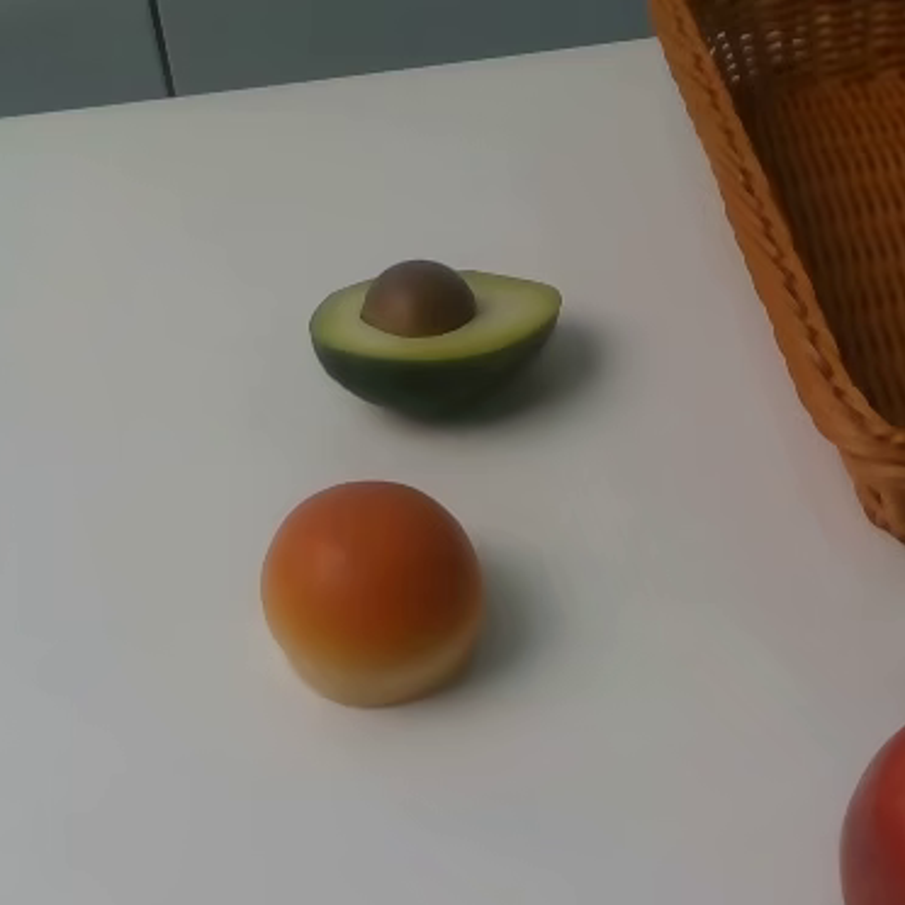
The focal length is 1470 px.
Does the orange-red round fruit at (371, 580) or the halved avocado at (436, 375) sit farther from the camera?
The halved avocado
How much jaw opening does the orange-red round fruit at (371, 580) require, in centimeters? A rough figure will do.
6cm
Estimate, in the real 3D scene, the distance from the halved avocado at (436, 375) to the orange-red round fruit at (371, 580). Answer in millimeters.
102mm
